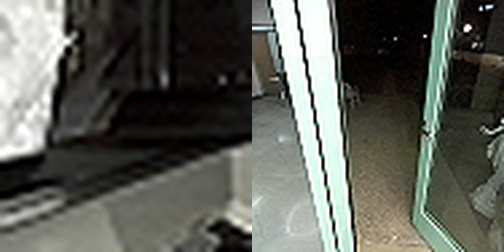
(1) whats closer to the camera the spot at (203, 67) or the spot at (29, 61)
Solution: The spot at (29, 61)
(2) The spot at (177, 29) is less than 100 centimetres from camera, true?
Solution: Yes
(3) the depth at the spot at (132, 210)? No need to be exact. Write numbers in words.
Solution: Nineteen centimetres
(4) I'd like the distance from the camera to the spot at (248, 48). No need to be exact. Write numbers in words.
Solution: Forty-four centimetres
